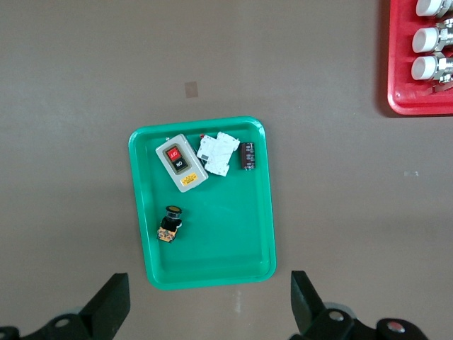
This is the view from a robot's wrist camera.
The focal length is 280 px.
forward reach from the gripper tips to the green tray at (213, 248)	15.7 inches.
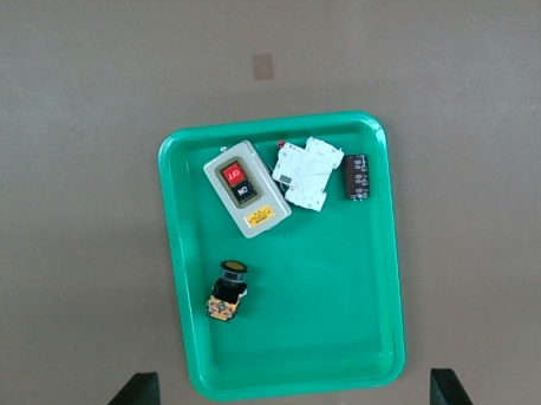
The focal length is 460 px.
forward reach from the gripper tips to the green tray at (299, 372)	15.4 inches.
